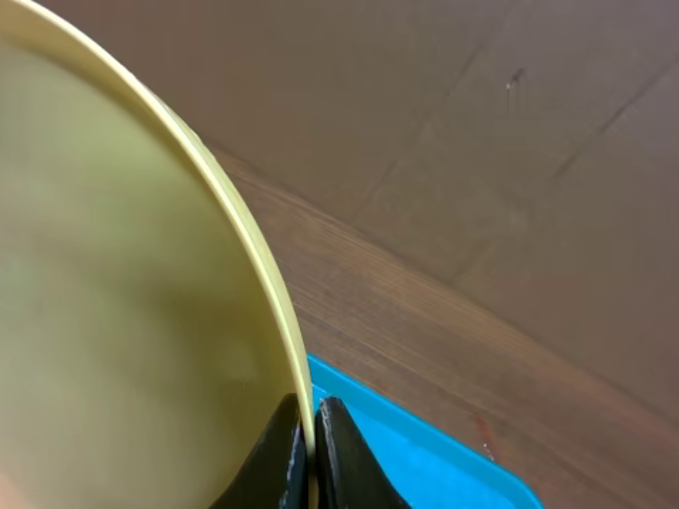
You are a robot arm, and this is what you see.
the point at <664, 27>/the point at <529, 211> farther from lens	point at <529, 211>
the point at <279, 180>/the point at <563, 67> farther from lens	point at <279, 180>
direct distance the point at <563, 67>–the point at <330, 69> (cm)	21
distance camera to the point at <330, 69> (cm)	46
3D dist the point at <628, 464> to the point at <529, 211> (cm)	30
